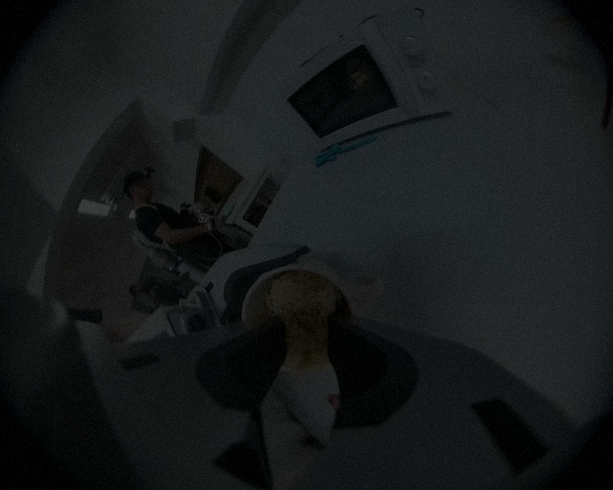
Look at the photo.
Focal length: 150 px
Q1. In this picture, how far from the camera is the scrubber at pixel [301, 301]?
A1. The photo places the scrubber at pixel [301, 301] at a depth of 10.4cm.

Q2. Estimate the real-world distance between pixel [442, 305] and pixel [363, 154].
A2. Pixel [442, 305] and pixel [363, 154] are 35.9cm apart.

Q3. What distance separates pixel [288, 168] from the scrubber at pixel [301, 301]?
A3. A string stretched from pixel [288, 168] to the scrubber at pixel [301, 301] would measure 151.2cm.

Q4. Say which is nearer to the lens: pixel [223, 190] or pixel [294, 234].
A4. Comparing pixel [223, 190] with pixel [294, 234], the nearer to the camera is pixel [294, 234].

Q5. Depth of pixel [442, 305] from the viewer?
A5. Pixel [442, 305] sits 12.4cm from the camera.

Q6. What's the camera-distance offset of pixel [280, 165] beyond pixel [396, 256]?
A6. The depth offset of pixel [280, 165] relative to pixel [396, 256] is 119.4cm.

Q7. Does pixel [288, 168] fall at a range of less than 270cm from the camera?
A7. yes

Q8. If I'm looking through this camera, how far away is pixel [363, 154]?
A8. Pixel [363, 154] sits 33.1cm from the camera.

